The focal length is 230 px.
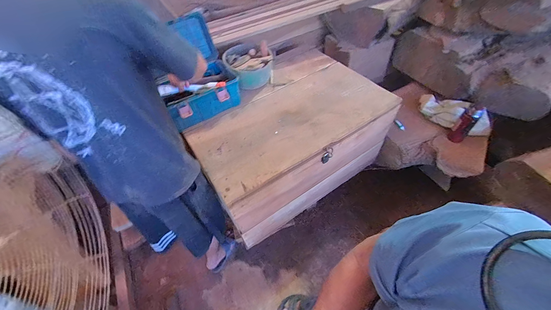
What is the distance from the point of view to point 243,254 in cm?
144.8

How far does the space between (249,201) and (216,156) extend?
257mm

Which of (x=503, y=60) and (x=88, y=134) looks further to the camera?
(x=503, y=60)

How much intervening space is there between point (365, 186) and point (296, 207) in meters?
0.621

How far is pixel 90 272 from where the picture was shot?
74.3 centimetres

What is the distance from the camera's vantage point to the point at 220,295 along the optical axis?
1328mm

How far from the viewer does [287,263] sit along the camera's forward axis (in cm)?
142.5

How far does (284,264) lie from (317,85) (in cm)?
107.4

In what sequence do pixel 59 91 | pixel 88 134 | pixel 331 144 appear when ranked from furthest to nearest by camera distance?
pixel 331 144
pixel 88 134
pixel 59 91

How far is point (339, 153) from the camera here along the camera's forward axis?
1.152 m

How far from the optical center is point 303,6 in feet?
5.529

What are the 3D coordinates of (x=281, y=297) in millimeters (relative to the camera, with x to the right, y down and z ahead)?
(35, 820, 1340)

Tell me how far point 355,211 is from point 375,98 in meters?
0.829

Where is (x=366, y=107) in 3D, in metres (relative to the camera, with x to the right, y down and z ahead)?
(0.464, -0.239, 1.185)

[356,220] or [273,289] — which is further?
[356,220]

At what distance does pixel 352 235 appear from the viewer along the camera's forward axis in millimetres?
1564

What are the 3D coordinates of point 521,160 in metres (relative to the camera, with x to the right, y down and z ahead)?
(1.155, 0.026, 1.095)

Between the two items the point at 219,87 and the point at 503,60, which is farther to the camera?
the point at 503,60

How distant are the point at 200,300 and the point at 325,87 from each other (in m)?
1.370

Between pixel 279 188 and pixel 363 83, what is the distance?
72.8cm

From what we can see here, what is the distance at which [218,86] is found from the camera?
3.537ft

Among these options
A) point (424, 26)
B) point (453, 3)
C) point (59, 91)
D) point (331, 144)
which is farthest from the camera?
point (424, 26)

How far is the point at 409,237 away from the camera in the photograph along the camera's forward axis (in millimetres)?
251
